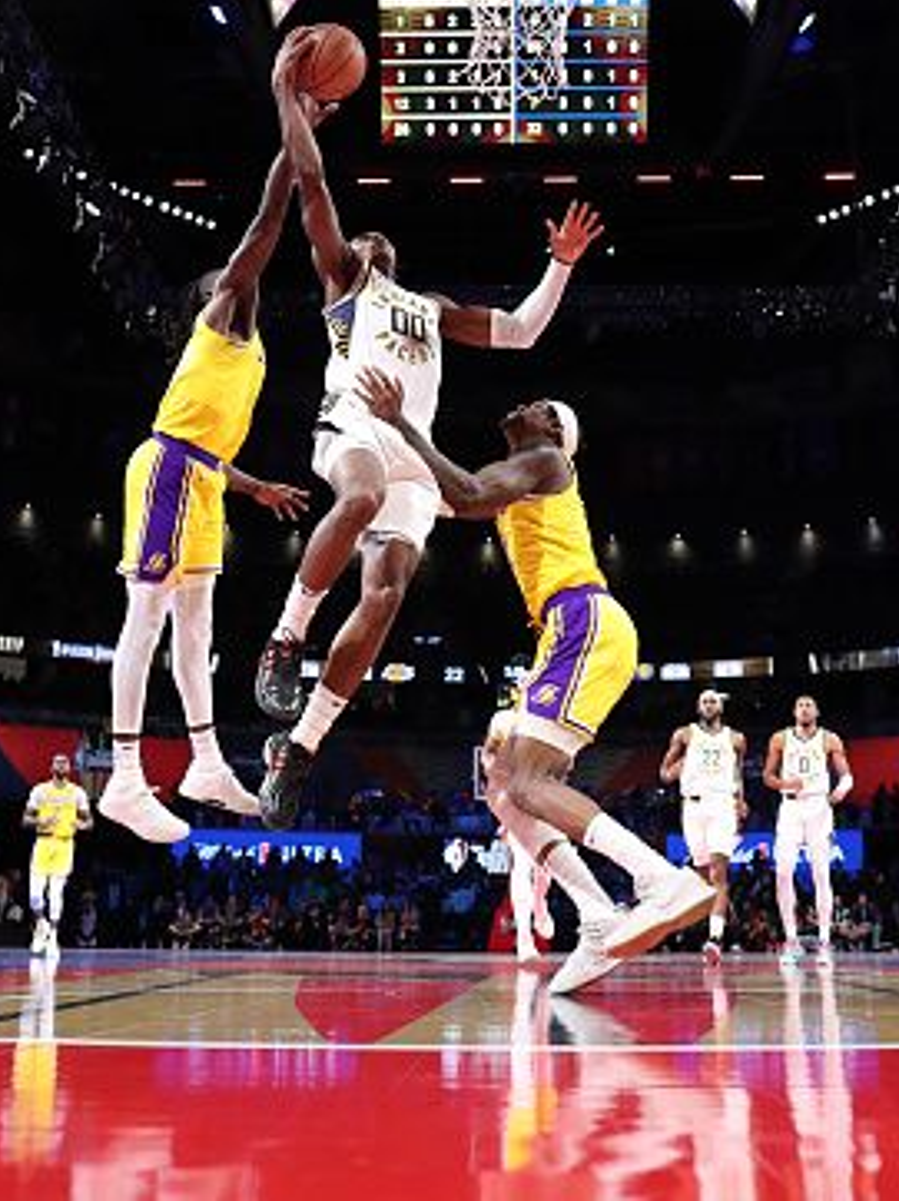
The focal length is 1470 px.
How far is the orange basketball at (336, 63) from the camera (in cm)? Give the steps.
Edges: (332, 22), (332, 104)
Real size ≈ 29.6 cm
Size in the image = 104 - 22 = 82 px
Distance = focal length · real size / size in the image = 1470 · 29.6 / 82 = 530.6 cm
